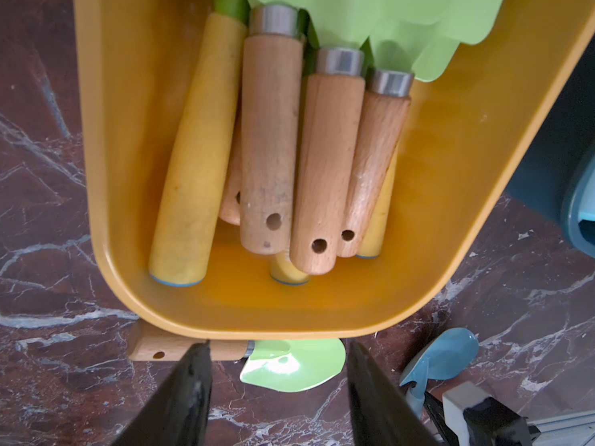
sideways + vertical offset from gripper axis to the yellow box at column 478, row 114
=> 3.9 in to the right, then 2.6 in up
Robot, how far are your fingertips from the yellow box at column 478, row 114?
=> 5.5 in
